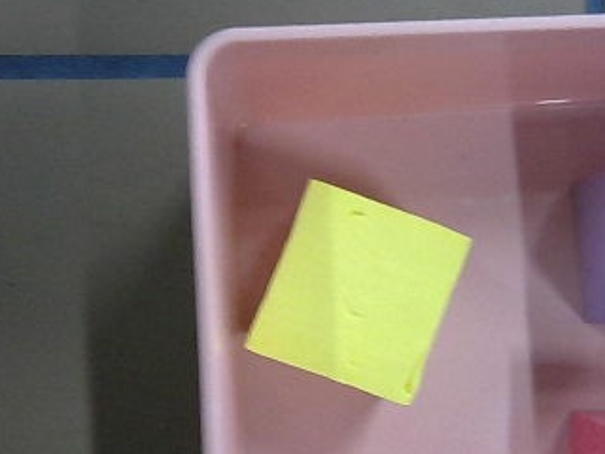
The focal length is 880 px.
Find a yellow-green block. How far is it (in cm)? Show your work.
Position in the image: (365, 275)
Opposite edges: (328, 377), (390, 206)
Span in the image = √((390 - 328)² + (377 - 206)²) = 182 px
Physical span ≈ 6.2 cm
Depth = focal length × physical span / span in the image = 880 × 6.2 / 182 = 30.0 cm
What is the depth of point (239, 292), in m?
0.36
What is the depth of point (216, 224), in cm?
28.5
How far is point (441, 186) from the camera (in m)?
0.37
